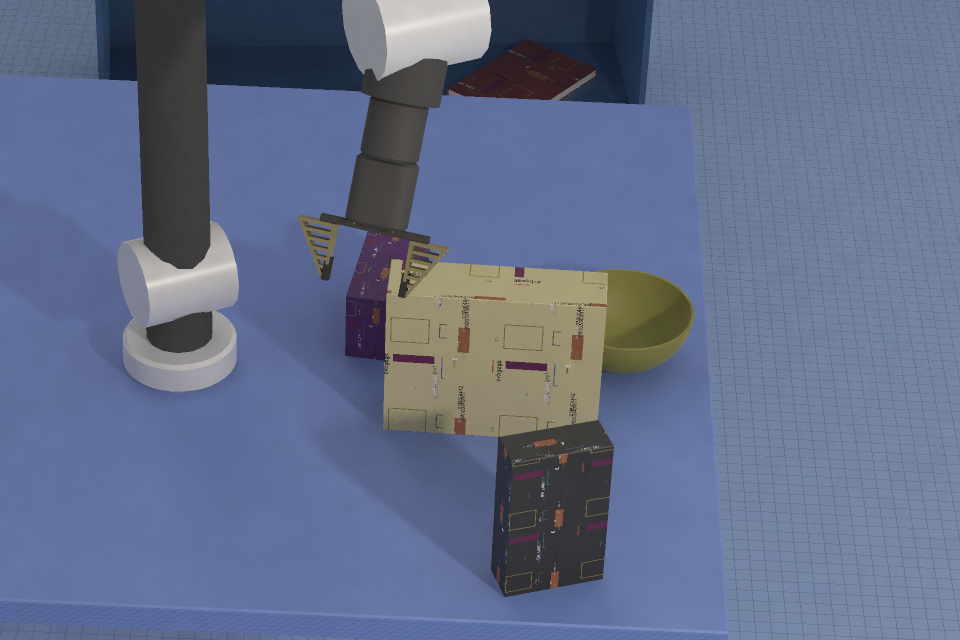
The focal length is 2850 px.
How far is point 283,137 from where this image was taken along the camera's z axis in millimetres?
3323

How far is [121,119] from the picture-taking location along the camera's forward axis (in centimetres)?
334.1

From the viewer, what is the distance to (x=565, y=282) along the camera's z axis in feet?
9.219

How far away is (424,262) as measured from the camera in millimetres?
2417

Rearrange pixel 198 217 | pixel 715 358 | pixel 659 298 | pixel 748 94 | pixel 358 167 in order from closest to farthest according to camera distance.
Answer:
pixel 358 167
pixel 198 217
pixel 659 298
pixel 715 358
pixel 748 94

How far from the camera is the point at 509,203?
322.8 cm

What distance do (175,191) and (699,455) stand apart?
0.585 meters

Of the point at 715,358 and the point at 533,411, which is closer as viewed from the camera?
the point at 533,411

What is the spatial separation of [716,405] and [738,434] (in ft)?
0.229

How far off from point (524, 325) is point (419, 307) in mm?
104

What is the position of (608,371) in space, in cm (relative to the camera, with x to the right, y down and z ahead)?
(13.3, 5.3, 295.4)

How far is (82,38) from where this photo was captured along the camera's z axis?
476.0cm

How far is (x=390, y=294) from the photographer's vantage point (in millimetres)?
2783

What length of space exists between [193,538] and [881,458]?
1.449m

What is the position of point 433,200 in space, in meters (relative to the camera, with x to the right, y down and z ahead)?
(-0.053, -0.135, 3.227)

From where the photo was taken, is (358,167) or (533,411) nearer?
(358,167)

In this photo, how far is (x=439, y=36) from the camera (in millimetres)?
2365
